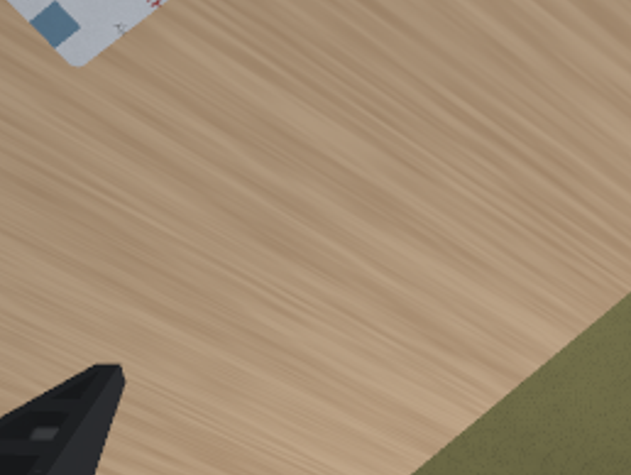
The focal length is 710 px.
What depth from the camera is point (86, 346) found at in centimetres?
28.6

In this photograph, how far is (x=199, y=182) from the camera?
0.24 metres

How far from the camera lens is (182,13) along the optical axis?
0.668 ft

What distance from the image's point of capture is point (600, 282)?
240 mm

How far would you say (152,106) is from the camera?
222 millimetres

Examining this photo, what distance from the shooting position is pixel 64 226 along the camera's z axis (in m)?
0.25

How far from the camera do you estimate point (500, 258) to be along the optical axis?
0.24 m

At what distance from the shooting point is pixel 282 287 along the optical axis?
0.847 feet
